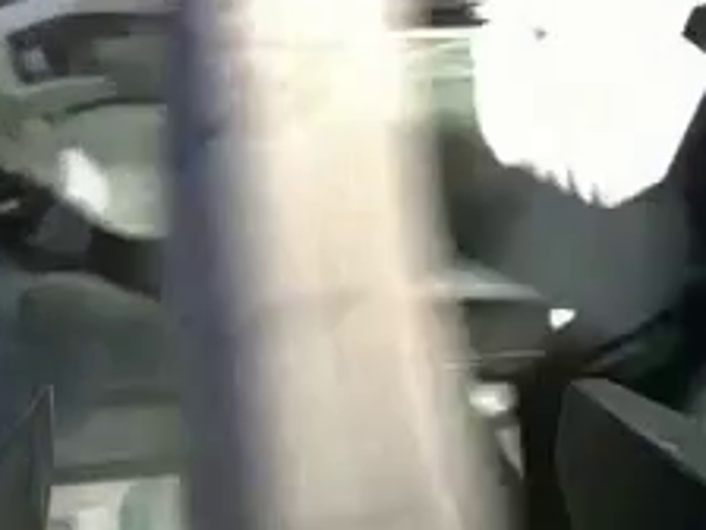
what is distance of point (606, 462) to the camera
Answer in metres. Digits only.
0.10
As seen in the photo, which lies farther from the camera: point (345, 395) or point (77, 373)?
point (77, 373)
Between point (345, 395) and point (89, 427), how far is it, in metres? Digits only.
2.02
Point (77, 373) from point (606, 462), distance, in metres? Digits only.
2.05
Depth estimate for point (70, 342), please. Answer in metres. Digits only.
2.05
